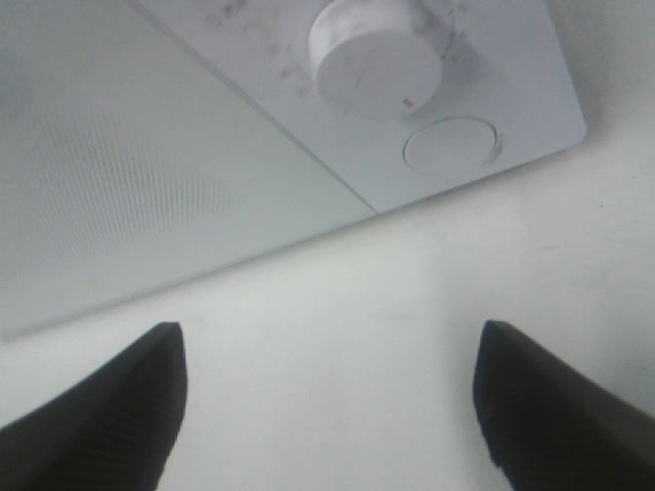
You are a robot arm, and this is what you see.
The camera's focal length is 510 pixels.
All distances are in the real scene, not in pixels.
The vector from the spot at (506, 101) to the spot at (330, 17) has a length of 0.07 m.
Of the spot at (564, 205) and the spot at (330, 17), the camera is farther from the spot at (564, 205).
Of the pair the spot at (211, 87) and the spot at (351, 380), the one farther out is the spot at (351, 380).
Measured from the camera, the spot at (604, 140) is 0.22 m away.
